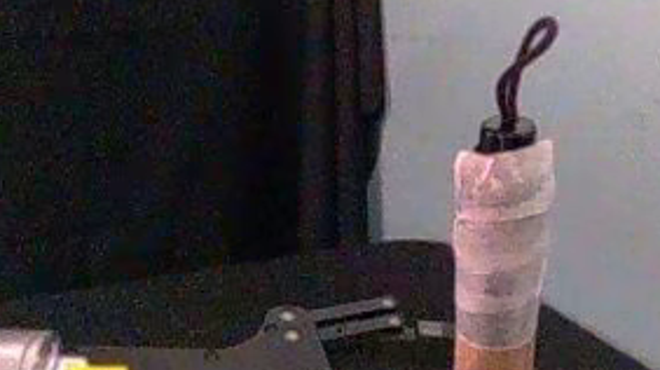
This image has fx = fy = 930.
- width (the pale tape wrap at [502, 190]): 13 mm
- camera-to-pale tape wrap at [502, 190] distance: 117 mm
